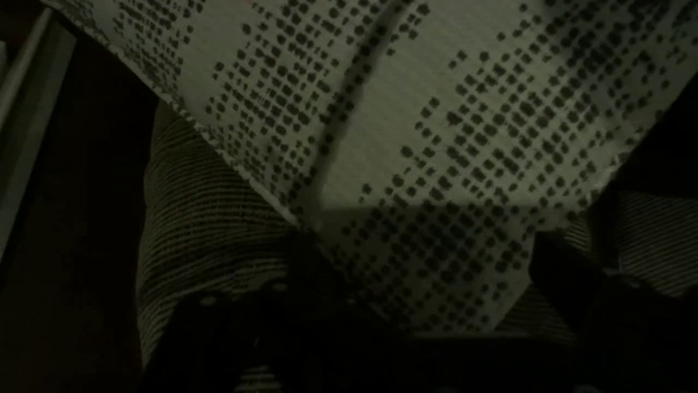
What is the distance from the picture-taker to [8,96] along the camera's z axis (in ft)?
1.859

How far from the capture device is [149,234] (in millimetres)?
264

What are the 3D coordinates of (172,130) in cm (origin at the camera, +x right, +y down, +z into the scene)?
(-14.3, -5.4, 32.1)

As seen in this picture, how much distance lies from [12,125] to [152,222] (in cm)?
46.4

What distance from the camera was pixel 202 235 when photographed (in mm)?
243

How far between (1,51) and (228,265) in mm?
691

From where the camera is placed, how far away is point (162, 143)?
31.9 cm

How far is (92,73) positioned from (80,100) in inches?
2.41

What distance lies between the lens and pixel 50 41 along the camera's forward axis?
2.166ft

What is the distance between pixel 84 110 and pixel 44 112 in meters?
0.057

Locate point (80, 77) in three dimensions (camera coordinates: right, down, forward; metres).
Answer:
(-0.458, -0.205, 0.678)

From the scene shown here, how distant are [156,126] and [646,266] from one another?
20.07 inches

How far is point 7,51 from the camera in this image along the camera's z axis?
64.9 centimetres

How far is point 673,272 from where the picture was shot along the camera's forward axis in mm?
425

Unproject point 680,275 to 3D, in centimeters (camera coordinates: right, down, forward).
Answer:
(34.8, 8.1, 42.4)

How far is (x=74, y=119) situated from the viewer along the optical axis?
642 millimetres

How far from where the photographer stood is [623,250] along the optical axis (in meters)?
0.438
